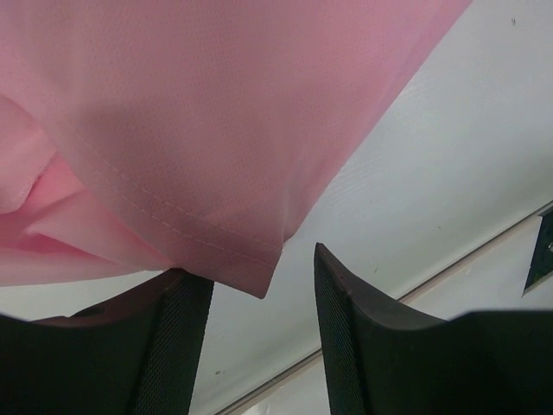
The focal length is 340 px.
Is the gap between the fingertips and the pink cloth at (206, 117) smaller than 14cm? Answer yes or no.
Yes.
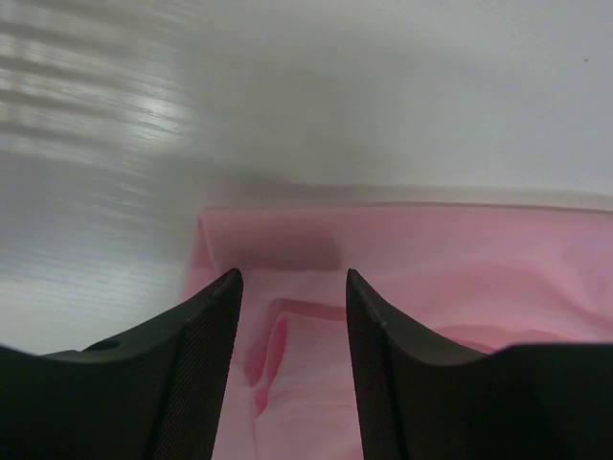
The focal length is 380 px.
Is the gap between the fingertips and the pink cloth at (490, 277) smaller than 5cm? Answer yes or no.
No.
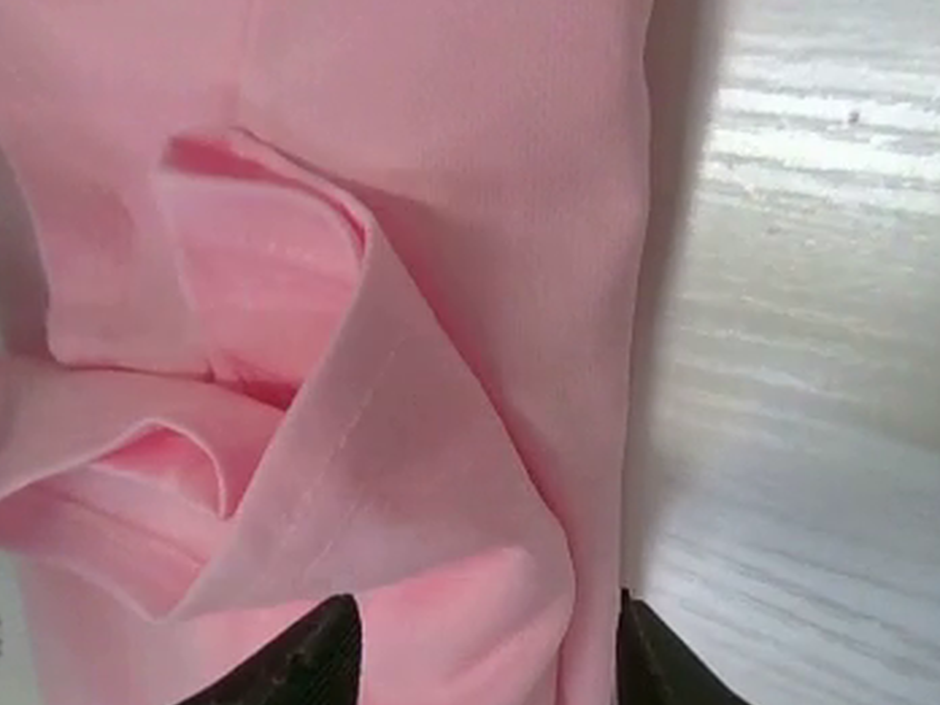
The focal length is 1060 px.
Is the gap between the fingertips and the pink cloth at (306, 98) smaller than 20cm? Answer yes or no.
Yes.
